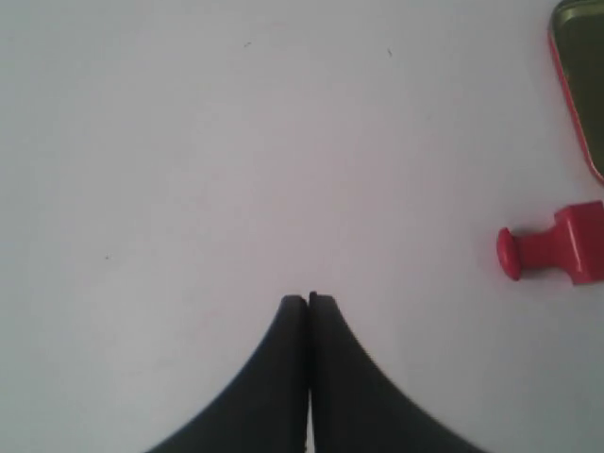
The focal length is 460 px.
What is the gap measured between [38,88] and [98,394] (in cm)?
18.5

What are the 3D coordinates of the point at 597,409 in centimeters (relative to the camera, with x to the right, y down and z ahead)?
(14.7, 10.1, 23.1)

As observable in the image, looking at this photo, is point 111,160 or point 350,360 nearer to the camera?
point 350,360

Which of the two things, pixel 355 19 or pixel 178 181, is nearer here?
pixel 178 181

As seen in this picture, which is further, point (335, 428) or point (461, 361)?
point (461, 361)

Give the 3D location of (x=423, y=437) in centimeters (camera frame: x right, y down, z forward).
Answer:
(1.6, 3.1, 6.2)

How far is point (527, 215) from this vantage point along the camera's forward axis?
260mm

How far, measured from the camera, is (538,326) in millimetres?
243

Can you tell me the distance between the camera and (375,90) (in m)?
0.28

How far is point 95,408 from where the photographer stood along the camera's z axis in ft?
0.78

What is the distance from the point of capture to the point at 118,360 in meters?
0.24

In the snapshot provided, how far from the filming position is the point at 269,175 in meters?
0.27

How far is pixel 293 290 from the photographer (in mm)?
252

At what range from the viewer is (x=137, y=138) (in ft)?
0.91

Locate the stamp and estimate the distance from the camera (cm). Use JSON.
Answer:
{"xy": [552, 253], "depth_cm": 24.4}

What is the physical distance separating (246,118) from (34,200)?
130 millimetres

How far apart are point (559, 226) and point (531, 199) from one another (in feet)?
0.07

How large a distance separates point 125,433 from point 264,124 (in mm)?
181
